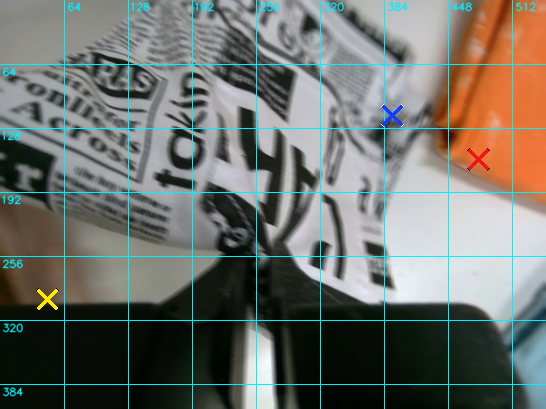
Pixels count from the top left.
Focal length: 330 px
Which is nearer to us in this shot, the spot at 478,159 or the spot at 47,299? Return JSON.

{"result": "spot at 47,299"}

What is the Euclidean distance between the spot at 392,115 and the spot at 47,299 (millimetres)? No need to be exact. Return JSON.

{"result_mm": 308}

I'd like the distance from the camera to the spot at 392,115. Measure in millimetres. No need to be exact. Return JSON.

{"result_mm": 281}

